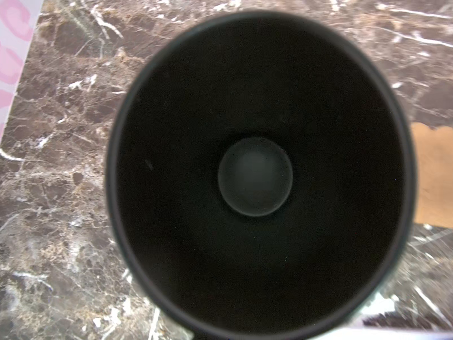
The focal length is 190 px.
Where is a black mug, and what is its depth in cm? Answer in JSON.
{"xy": [261, 177], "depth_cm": 14.0}
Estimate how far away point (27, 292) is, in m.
0.24
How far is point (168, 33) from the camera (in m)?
0.30
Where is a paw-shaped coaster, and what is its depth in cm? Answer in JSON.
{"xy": [450, 171], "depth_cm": 23.5}
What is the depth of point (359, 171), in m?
0.07
